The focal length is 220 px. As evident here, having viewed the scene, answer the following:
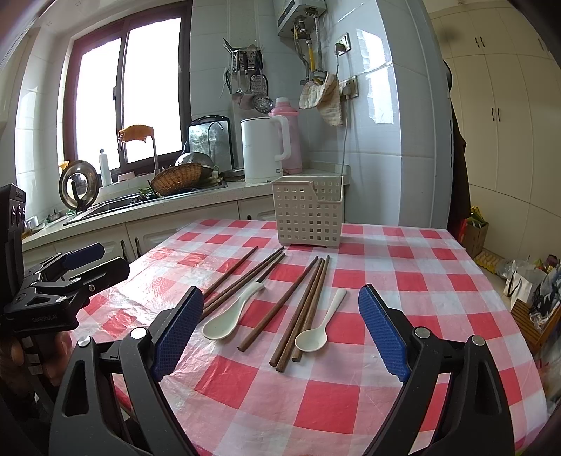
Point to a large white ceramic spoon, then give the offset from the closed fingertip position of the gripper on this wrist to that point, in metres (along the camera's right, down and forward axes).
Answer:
(230, 317), offset (-0.073, 0.084, 0.150)

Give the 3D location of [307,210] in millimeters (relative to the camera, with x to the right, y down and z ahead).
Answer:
(54, -45, 455)

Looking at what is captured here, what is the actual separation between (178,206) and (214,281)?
1.418 ft

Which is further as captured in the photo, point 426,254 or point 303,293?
point 426,254

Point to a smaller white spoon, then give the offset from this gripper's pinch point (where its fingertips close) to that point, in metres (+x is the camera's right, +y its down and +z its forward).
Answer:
[321,330], offset (0.050, 0.091, 0.128)

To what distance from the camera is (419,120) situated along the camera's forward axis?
53.4 cm

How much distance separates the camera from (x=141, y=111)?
1075mm

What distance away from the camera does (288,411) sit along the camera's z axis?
0.156 metres

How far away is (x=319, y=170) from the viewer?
106.9 cm

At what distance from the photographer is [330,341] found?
0.239 m

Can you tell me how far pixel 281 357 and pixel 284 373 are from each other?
1.9cm

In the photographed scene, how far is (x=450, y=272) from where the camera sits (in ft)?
1.066

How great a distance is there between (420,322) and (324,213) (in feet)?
0.936

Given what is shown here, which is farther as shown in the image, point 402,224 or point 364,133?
point 364,133

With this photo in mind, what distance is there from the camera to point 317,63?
2.541 ft

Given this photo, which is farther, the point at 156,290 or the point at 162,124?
the point at 162,124

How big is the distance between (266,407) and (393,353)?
0.549ft

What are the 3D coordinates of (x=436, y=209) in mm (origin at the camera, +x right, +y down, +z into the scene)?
(575, -85, 658)

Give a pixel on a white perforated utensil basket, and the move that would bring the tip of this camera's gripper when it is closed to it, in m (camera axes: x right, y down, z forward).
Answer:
[309, 212], offset (0.056, -0.077, 0.328)

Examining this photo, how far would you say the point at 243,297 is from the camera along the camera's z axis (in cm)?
30.8
